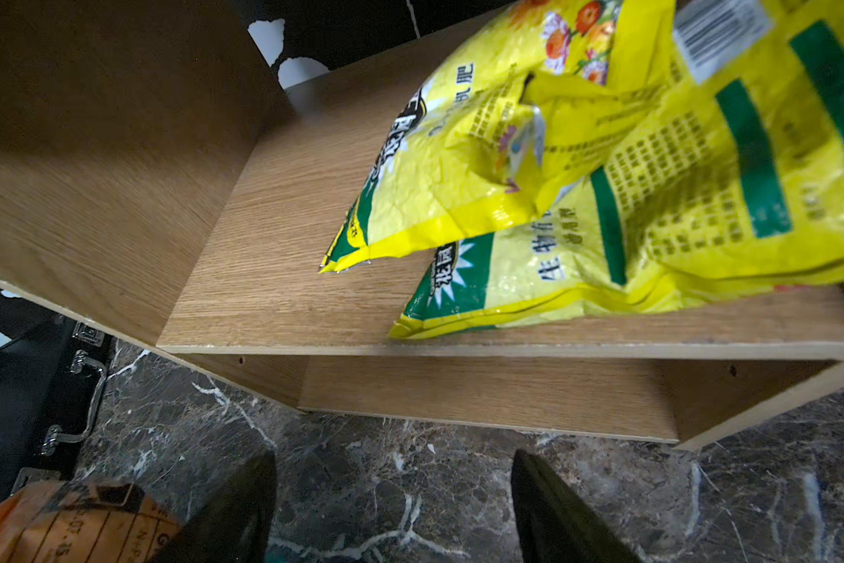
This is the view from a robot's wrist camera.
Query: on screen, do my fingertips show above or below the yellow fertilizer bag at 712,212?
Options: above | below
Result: below
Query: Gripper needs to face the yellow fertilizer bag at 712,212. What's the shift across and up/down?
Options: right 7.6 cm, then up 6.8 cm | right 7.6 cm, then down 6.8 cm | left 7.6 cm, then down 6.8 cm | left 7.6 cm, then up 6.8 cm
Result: right 7.6 cm, then up 6.8 cm
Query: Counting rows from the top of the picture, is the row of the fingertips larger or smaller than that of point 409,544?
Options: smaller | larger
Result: smaller
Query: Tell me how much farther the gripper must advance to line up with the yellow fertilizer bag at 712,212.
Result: 1.3 cm.
